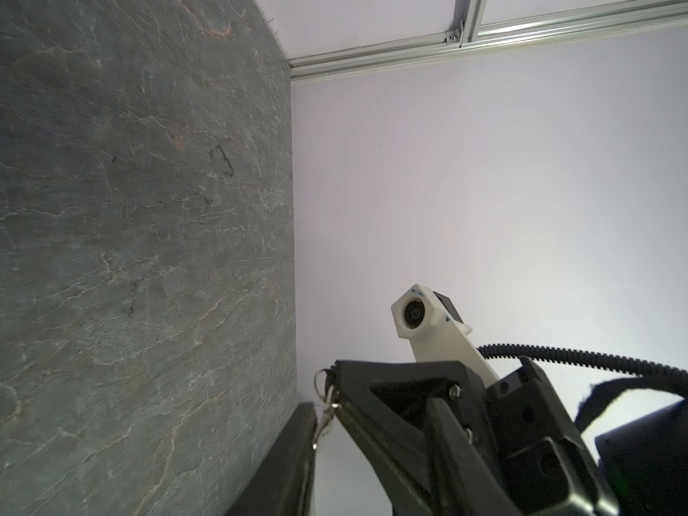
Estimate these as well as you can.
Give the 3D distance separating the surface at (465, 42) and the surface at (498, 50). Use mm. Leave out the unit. 80
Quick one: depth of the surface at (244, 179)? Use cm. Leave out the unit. 43.2
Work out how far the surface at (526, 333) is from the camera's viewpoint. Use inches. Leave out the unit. 22.2
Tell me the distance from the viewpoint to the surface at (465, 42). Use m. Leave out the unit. 0.588
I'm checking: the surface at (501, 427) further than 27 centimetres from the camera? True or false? False
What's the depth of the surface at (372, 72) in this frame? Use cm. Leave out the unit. 65.6
